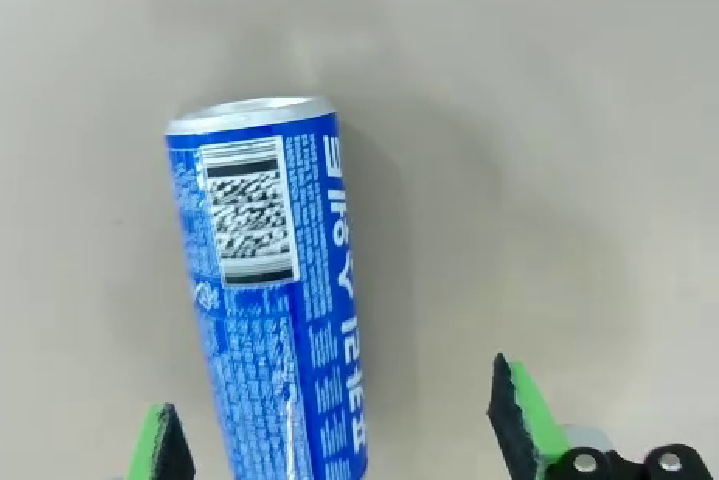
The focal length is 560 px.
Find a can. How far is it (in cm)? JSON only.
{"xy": [257, 162], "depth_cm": 14.6}
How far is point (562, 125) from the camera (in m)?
0.19
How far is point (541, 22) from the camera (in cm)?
17.6
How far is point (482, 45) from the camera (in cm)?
18.1
